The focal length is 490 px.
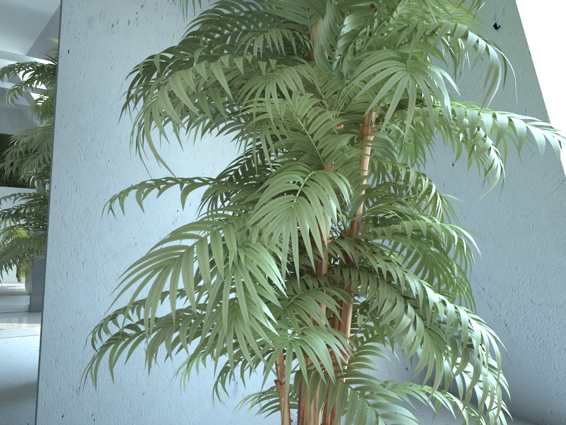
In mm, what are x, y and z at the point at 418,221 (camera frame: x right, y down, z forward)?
(262, 18, 946)

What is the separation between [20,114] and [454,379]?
2562mm

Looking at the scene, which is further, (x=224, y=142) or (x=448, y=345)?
(x=224, y=142)

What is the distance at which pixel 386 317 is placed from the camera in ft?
2.93

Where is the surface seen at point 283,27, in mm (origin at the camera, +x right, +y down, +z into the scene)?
(1, -426, 1132)

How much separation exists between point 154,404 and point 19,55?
4.60 feet

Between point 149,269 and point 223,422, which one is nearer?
point 149,269

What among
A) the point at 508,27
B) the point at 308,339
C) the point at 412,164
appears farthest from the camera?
the point at 508,27

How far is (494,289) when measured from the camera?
2.18 metres

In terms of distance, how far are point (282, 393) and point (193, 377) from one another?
111 centimetres

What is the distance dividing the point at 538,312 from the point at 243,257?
1.79 m

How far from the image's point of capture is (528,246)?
191cm

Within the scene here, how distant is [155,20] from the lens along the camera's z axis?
6.40 feet

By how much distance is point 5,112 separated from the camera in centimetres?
166

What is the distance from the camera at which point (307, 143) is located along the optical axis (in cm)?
98

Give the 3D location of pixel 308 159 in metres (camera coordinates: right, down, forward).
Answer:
(0.05, -0.11, 1.02)

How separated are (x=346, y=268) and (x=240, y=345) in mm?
388

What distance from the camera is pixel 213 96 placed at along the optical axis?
88 centimetres

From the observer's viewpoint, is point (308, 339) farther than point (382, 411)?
No

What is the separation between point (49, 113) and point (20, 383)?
0.95 metres

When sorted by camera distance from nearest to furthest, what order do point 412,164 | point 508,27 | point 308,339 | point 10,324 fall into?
point 308,339 < point 412,164 < point 508,27 < point 10,324

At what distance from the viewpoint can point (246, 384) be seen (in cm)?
223

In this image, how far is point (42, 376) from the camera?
173 centimetres
